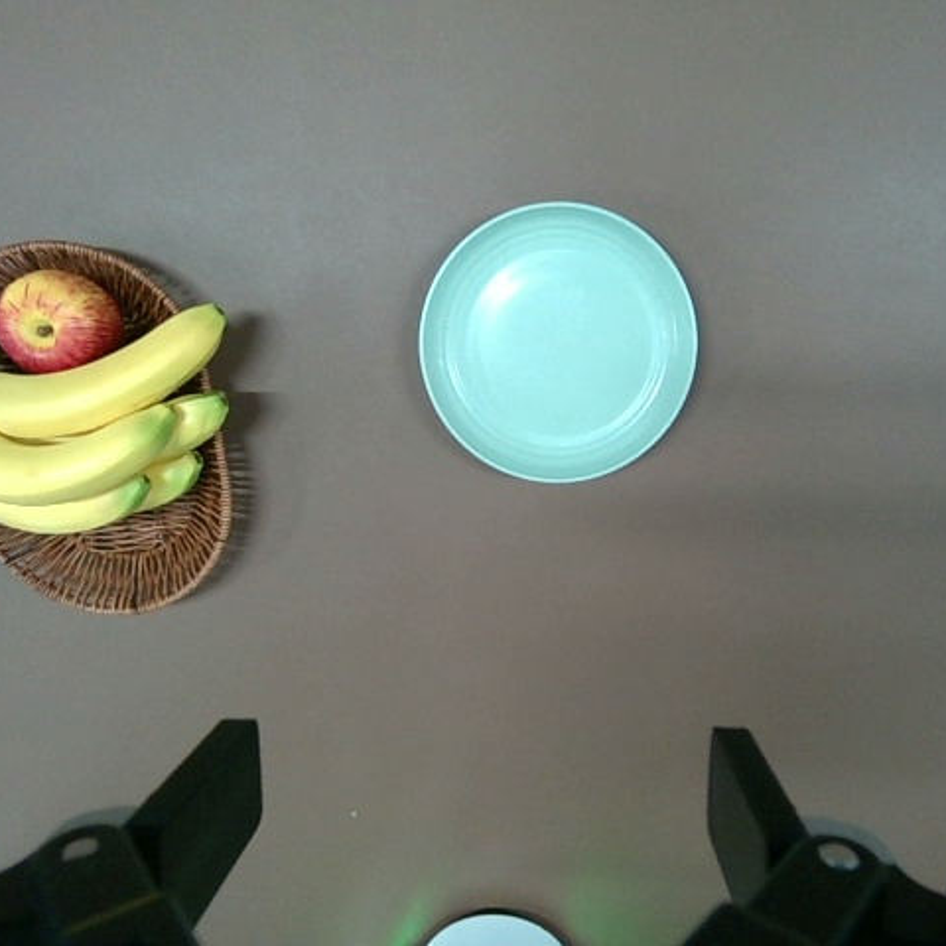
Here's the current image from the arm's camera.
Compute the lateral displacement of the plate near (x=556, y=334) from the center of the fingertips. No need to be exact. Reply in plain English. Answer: Centering the tool tip on the plate near (x=556, y=334) calls for a sideways translation of 1 in right.
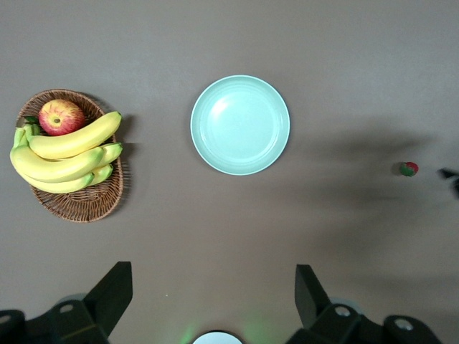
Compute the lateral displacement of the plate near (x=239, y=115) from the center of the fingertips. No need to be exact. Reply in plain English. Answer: Centering the tool tip on the plate near (x=239, y=115) calls for a sideways translation of 1 in right.
